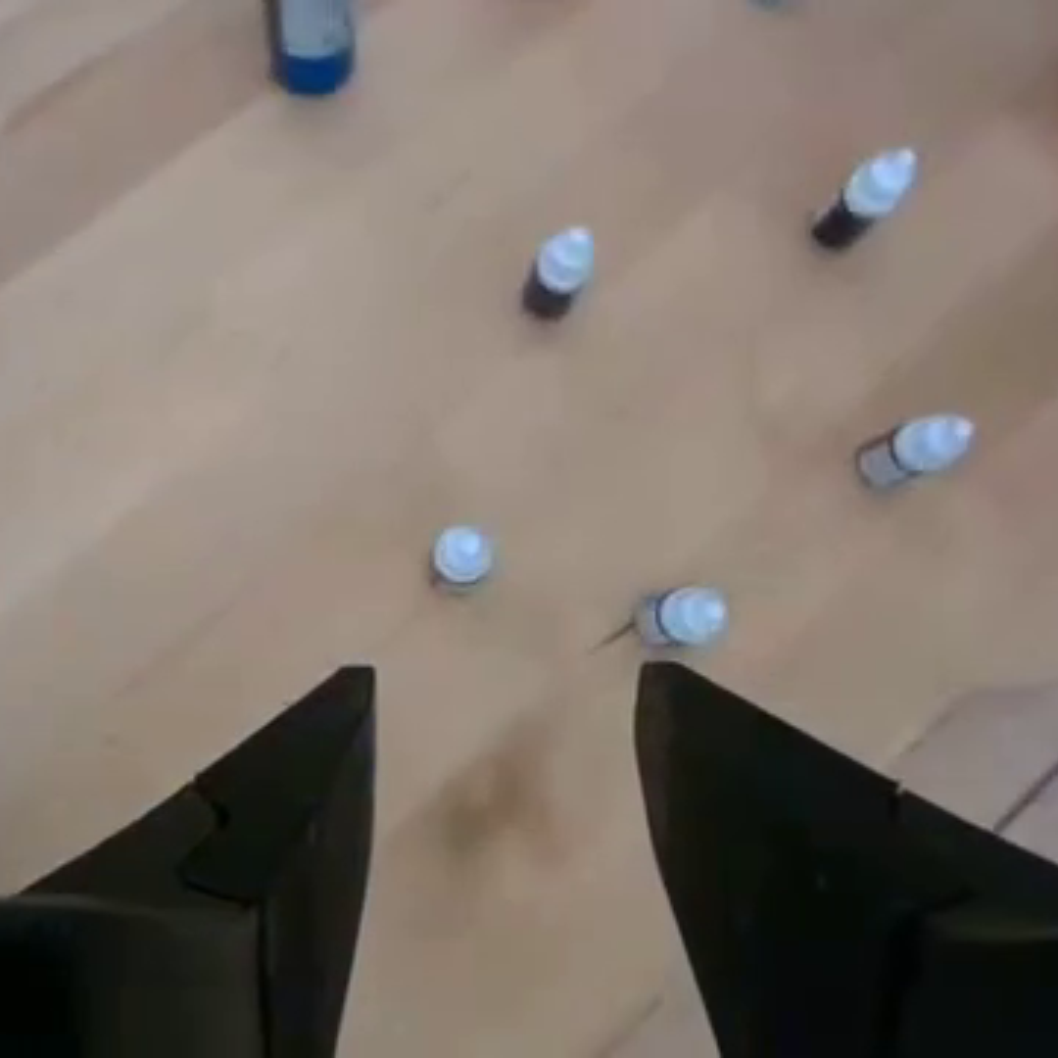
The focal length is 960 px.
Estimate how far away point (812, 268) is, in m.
0.36
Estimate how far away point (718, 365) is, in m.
0.35
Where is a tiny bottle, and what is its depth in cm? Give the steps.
Position in the image: (883, 180)
Endpoints: (821, 245), (912, 153)
Span in pixels = sqrt((912 - 821)^2 + (245 - 153)^2) = 129 px
True span ≈ 4.3 cm
Distance from the camera = focal length * true span / span in pixels = 960 * 4.3 / 129 = 32.0 cm
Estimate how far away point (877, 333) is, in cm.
35.5
